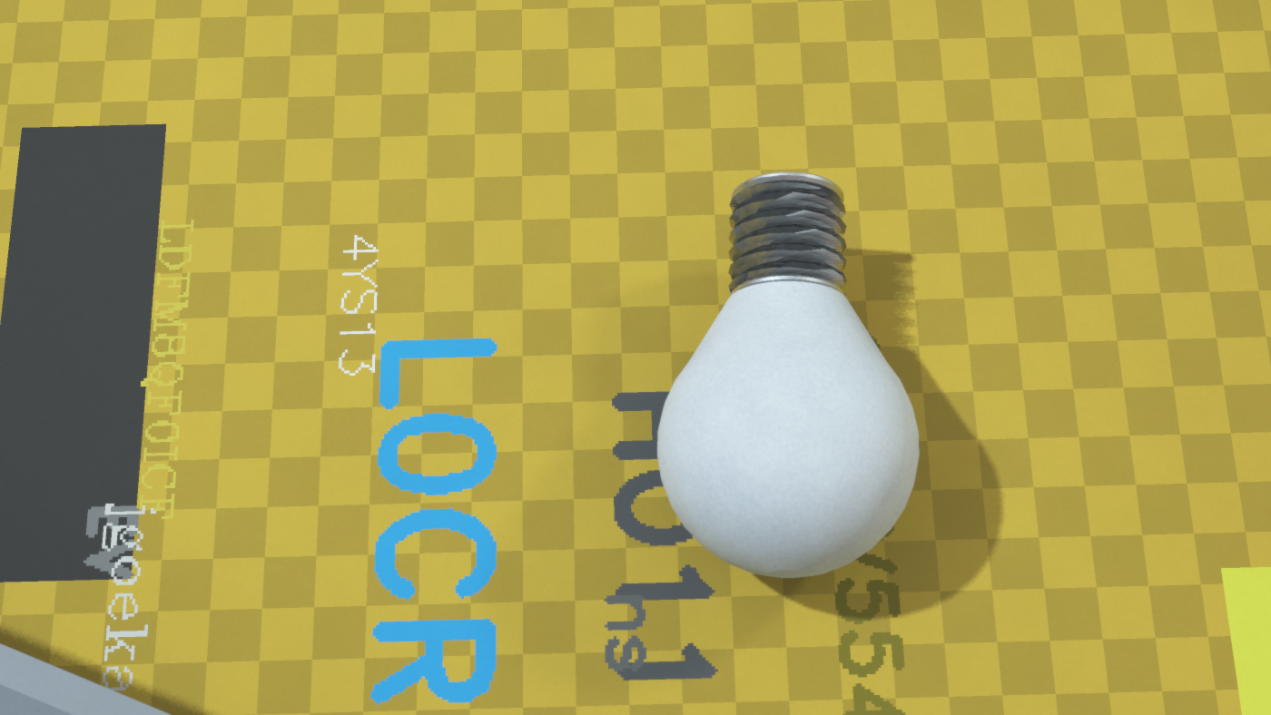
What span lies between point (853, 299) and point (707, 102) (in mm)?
62

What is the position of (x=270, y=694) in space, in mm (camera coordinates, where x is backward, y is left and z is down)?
(-358, 79, 73)

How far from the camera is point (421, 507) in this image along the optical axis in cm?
37.2

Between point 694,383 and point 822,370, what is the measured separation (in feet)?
0.087

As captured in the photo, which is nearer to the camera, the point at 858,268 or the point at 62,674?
the point at 62,674

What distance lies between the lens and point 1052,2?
1.354ft

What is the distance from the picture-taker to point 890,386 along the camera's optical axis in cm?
33.3

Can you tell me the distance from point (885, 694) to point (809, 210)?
106 millimetres

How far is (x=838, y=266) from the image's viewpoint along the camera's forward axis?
1.177ft

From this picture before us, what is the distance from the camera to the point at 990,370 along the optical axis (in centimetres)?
38.1

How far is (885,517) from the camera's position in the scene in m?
0.332

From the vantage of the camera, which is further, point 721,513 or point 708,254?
point 708,254

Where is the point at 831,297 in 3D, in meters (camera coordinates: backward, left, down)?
(-0.345, -0.041, -0.013)

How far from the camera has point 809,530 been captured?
32.4cm

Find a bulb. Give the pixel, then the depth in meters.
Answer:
(787, 399), 0.322 meters

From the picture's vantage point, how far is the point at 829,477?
32.1cm

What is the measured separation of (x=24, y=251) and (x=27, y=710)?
0.109 metres

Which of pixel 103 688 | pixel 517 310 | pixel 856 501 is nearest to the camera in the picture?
pixel 103 688
